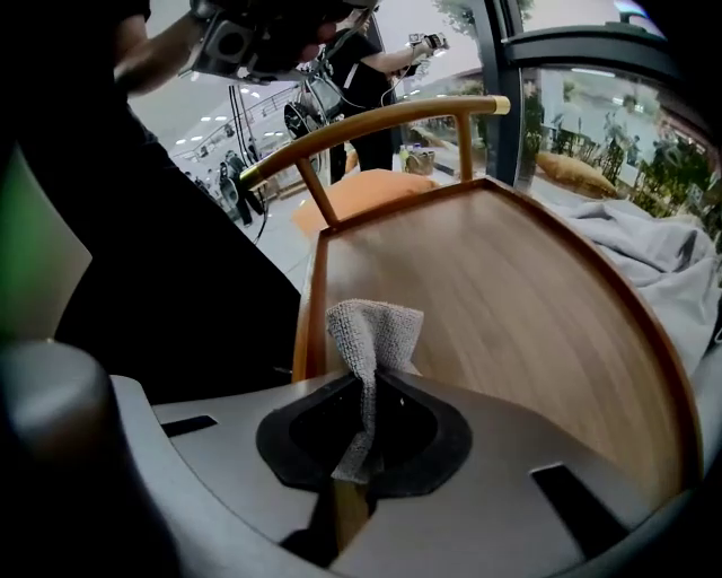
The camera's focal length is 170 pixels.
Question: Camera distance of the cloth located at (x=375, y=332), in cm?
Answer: 11 centimeters

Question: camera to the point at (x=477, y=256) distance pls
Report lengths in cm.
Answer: 15 centimeters

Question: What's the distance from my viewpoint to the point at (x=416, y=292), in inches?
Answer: 6 inches

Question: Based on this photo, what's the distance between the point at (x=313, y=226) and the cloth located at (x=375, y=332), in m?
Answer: 0.55 meters

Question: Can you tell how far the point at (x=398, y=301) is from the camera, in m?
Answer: 0.14 meters

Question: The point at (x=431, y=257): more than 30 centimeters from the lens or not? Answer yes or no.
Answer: no

